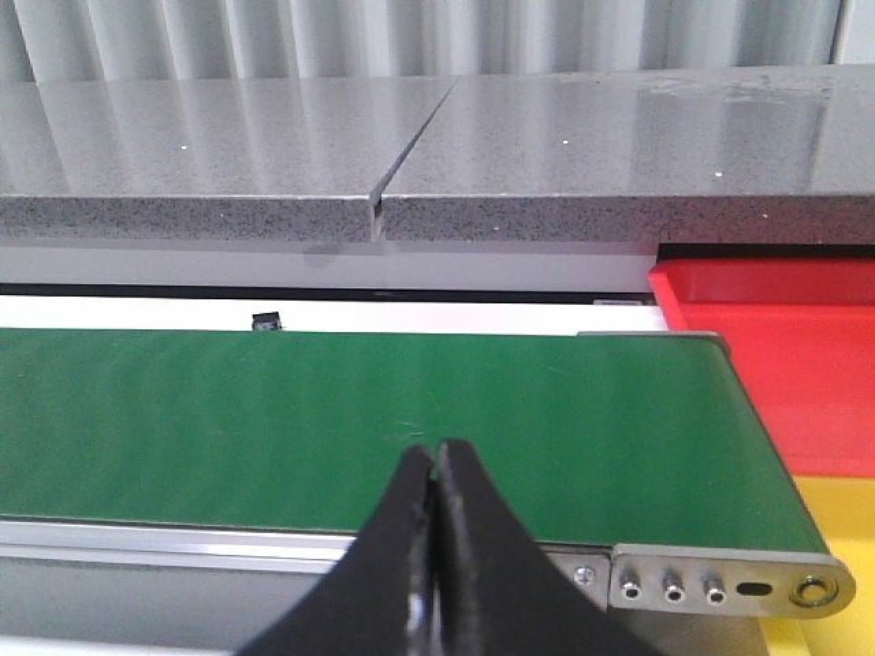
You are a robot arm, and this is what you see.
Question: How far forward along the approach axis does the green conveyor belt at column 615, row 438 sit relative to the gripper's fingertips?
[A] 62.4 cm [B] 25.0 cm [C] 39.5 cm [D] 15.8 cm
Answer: D

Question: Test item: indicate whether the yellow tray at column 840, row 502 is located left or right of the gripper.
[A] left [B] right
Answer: B

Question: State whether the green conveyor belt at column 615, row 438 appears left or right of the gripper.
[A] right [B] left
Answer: A

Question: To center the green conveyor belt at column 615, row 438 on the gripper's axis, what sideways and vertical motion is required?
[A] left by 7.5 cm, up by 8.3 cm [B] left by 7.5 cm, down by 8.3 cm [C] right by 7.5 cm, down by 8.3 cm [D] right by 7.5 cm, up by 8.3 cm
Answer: C

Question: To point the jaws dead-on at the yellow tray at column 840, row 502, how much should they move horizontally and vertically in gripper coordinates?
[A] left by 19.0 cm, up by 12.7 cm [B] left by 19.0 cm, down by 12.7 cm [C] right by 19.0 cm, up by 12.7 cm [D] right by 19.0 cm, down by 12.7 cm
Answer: D

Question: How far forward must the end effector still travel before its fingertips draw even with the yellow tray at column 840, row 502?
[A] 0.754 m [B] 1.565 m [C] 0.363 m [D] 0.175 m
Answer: D

